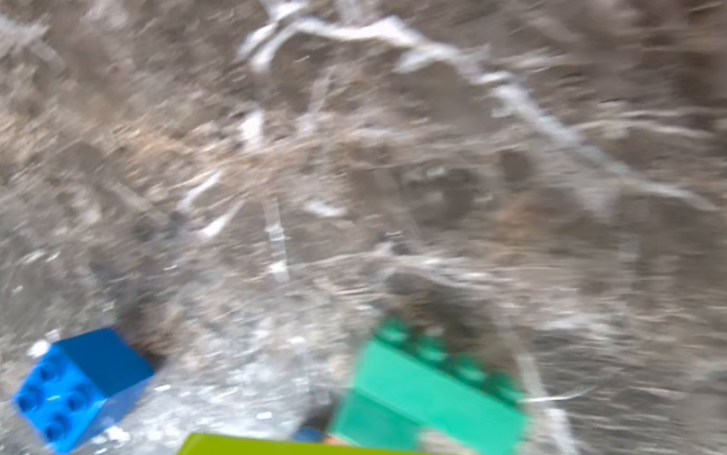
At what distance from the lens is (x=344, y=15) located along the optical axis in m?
0.214

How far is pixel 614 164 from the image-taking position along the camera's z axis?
0.199 metres

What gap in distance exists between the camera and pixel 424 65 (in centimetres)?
20.9

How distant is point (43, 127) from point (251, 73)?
0.355 ft

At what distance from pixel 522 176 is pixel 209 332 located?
15.2cm

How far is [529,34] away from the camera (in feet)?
0.670

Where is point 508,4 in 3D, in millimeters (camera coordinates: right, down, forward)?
(57, -82, 206)

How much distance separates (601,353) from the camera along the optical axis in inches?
7.80

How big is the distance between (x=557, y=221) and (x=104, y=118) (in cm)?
20.8

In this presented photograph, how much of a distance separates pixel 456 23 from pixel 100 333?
20.2 cm

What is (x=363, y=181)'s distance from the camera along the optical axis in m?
0.212

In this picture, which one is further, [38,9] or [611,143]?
[38,9]

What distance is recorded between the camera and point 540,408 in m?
0.200

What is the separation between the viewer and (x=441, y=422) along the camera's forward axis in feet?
0.571

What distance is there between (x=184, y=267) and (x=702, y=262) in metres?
0.216

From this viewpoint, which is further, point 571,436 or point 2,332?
point 2,332

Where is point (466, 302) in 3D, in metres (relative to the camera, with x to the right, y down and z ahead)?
(0.043, 0.030, 0.205)

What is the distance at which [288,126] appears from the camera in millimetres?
217

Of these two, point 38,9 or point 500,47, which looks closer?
point 500,47

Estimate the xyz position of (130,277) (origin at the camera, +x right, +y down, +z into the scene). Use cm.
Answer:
(-11.2, 2.3, 22.5)

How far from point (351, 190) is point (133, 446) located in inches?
6.18
